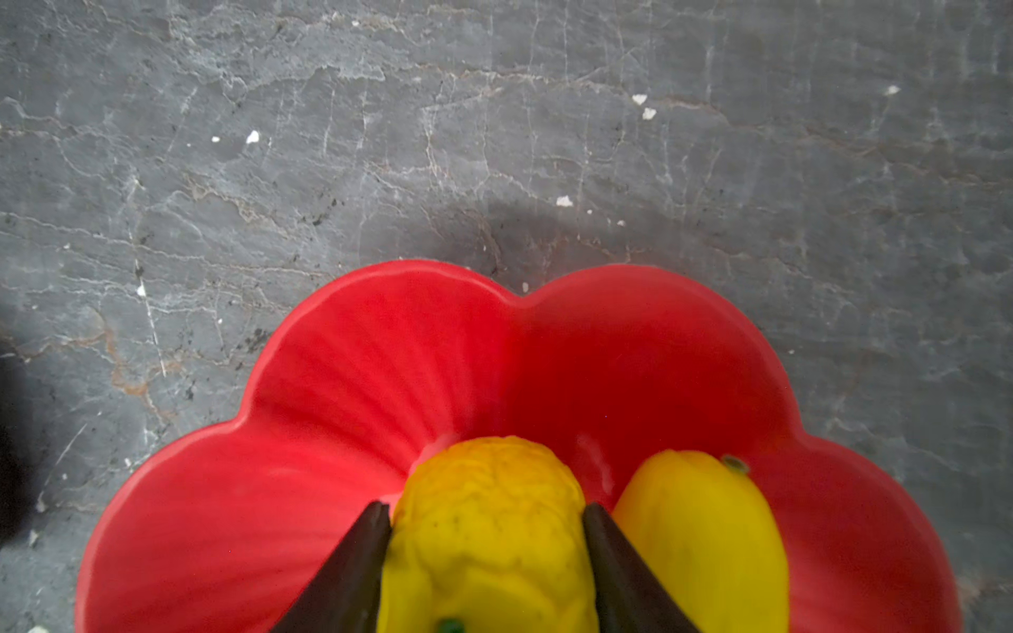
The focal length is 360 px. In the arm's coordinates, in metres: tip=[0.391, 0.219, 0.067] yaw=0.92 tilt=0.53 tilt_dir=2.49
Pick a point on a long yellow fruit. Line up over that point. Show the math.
Long yellow fruit: at (487, 565)
Where the gripper would land: (490, 516)
Gap right in the image ≈ -0.001 m
Gap up in the image ≈ 0.001 m
Image right, in the arm's axes = (cos(yaw), sin(yaw)) = (cos(0.92), sin(0.92)) = (0.606, 0.796)
Image up, in the arm's axes = (-sin(yaw), cos(yaw)) = (-0.796, 0.606)
Move = gap right · image right + gap up · image up = -0.001 · (0.606, 0.796) + 0.001 · (-0.796, 0.606) = (-0.001, 0.000) m
Target = tip + move = (0.391, 0.219) + (-0.001, 0.000) = (0.390, 0.219) m
Distance to move = √((-0.001)² + 0.000²) = 0.001 m
Already lined up (within 0.02 m)? 0.001 < 0.02, so yes
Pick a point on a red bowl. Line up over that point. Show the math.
Red bowl: at (620, 365)
Where the gripper would land: (490, 516)
Gap right in the image ≈ 0.045 m
Gap up in the image ≈ 0.035 m
Image right, in the arm's axes = (cos(yaw), sin(yaw)) = (cos(0.92), sin(0.92)) = (0.606, 0.796)
Image up, in the arm's axes = (-sin(yaw), cos(yaw)) = (-0.796, 0.606)
Move = gap right · image right + gap up · image up = 0.045 · (0.606, 0.796) + 0.035 · (-0.796, 0.606) = (-0.001, 0.057) m
Target = tip + move = (0.391, 0.219) + (-0.001, 0.057) = (0.390, 0.276) m
Distance to move = √((-0.001)² + 0.057²) = 0.057 m
Already lined up (within 0.02 m)? 0.057 ≥ 0.02, so no
